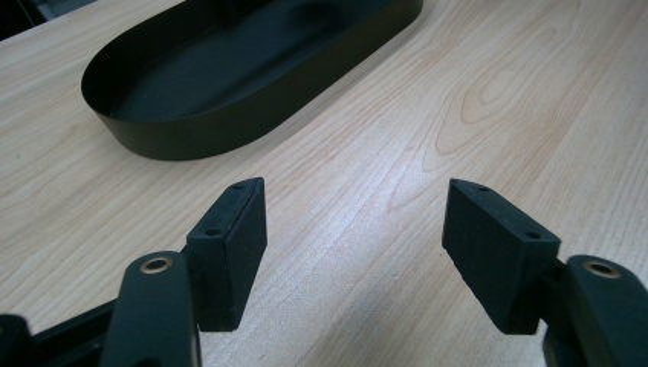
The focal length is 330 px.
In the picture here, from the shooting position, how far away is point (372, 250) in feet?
0.488

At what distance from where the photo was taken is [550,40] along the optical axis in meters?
0.231

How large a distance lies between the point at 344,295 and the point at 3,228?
195 mm

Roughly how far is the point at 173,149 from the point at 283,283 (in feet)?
0.348

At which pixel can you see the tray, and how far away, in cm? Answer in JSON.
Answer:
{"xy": [191, 130], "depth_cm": 18.3}

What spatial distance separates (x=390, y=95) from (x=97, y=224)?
18.7 centimetres

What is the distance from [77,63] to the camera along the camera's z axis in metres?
0.303

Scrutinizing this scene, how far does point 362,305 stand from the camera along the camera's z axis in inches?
5.27

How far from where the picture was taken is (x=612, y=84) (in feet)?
0.639

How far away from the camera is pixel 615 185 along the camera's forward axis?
153mm

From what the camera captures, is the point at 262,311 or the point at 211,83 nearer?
the point at 262,311

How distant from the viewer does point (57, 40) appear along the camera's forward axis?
0.344 m

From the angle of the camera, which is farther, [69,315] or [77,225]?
[77,225]

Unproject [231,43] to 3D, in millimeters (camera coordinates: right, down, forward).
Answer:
(-78, -119, 280)

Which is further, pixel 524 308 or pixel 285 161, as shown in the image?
pixel 285 161

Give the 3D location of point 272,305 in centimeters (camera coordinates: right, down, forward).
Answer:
(-2.2, 5.1, 13.9)

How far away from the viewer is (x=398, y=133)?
192 millimetres

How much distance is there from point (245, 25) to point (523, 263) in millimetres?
302
